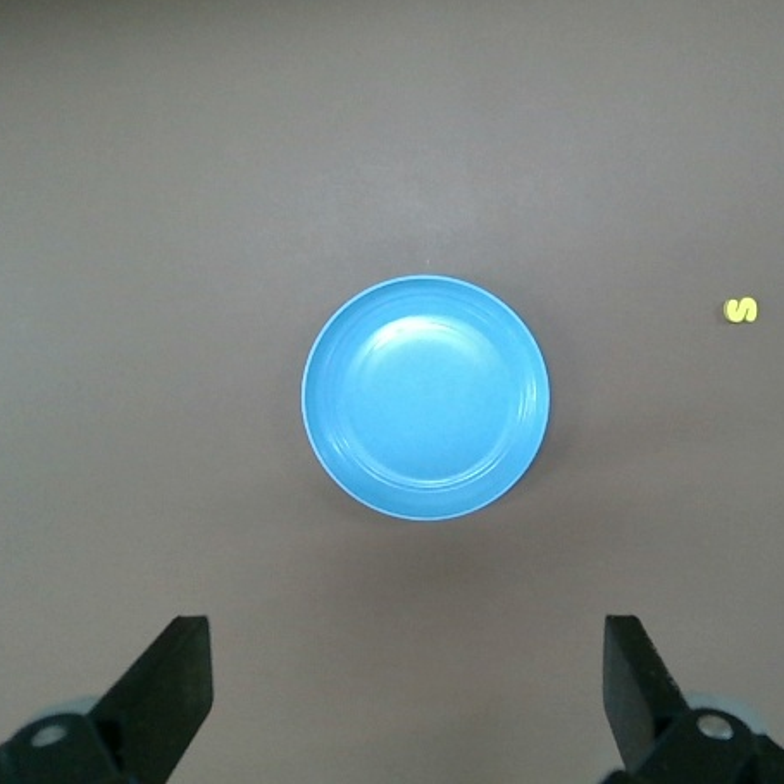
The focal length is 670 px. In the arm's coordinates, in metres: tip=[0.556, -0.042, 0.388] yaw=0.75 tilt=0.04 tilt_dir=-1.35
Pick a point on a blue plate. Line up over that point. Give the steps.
Blue plate: pixel (424, 388)
Going straight down, the gripper lands at: (448, 396)
Error right in the picture ≈ -0.019 m
Error up in the picture ≈ 0.007 m
Picture right, in the arm's axes = (cos(yaw), sin(yaw)) = (cos(0.75), sin(0.75)) = (0.732, 0.682)
Picture up, in the arm's axes = (-sin(yaw), cos(yaw)) = (-0.682, 0.732)
Move = error right · picture right + error up · picture up = -0.019 · (0.732, 0.682) + 0.007 · (-0.682, 0.732) = (-0.019, -0.008) m
New position = tip + move = (0.556, -0.042) + (-0.019, -0.008) = (0.537, -0.050) m
Length of the move = √((-0.019)² + (-0.008)²) = 0.021 m
Lined up to begin with (within 0.02 m)? 0.021 ≥ 0.02, so no
